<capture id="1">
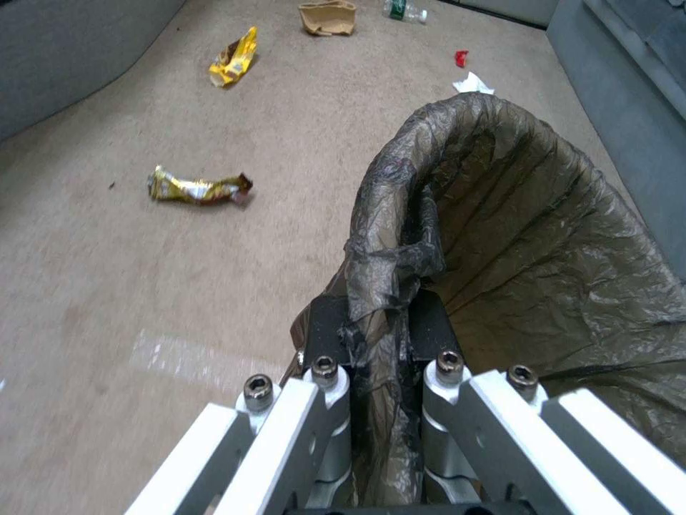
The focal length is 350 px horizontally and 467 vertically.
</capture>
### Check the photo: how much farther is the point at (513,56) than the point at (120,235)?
roughly 71 centimetres

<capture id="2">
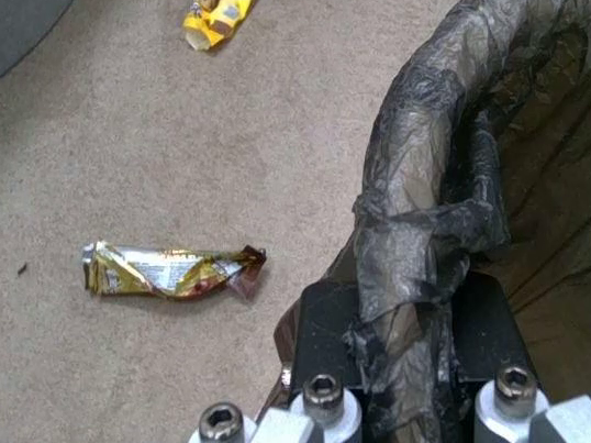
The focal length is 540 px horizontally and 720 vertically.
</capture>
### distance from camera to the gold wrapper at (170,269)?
roughly 58 centimetres

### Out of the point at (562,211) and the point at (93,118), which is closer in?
the point at (562,211)

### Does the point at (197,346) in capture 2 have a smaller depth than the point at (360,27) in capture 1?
yes

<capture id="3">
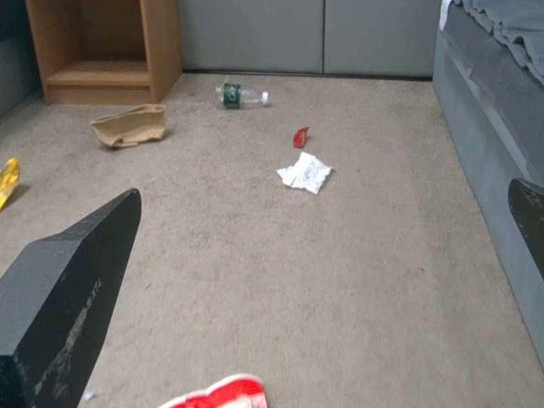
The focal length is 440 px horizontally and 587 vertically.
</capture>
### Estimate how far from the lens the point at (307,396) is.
roughly 63 centimetres

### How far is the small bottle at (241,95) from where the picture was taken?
roughly 141 centimetres

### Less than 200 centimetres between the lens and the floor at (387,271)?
yes

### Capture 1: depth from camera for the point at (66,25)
roughly 69 centimetres

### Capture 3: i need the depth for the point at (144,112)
roughly 125 centimetres

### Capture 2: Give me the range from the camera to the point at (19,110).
roughly 73 centimetres

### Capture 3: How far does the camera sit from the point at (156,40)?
roughly 146 centimetres

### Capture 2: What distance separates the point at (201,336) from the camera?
roughly 56 centimetres

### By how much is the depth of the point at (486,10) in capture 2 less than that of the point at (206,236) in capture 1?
47 centimetres

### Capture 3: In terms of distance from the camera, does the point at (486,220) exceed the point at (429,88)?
no

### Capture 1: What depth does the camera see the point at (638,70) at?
roughly 94 centimetres

